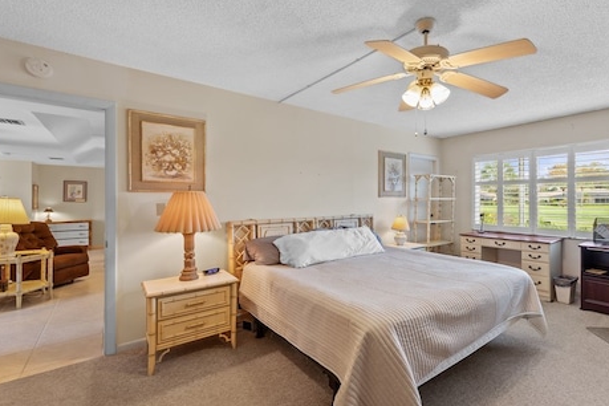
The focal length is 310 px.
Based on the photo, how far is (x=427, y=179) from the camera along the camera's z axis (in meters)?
5.38

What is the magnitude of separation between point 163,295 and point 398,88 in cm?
291

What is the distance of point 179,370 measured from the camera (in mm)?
2706

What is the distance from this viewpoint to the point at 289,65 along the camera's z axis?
286 cm

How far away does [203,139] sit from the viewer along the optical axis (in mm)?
3465

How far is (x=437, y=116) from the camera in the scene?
415 centimetres

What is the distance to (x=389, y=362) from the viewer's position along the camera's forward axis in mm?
1643

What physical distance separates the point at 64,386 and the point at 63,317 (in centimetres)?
189

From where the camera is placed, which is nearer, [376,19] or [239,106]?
[376,19]

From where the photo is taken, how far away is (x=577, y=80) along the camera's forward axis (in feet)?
8.89

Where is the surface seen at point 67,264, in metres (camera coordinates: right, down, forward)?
(-3.65, 0.98, 5.61)

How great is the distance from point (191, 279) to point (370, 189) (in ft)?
9.25

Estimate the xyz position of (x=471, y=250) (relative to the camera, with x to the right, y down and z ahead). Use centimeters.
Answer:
(268, 75, 461)

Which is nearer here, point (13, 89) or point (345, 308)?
point (345, 308)

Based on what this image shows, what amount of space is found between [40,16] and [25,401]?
8.51ft

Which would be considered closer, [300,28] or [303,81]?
[300,28]

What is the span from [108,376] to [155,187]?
1.60m

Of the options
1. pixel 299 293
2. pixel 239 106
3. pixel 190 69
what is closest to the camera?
pixel 299 293

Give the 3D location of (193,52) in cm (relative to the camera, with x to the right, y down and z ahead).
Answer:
(-87, -123, 274)

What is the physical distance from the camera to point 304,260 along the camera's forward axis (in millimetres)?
3139

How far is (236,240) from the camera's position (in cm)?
363

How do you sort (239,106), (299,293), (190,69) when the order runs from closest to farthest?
(299,293)
(190,69)
(239,106)

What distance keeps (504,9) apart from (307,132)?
2.67m
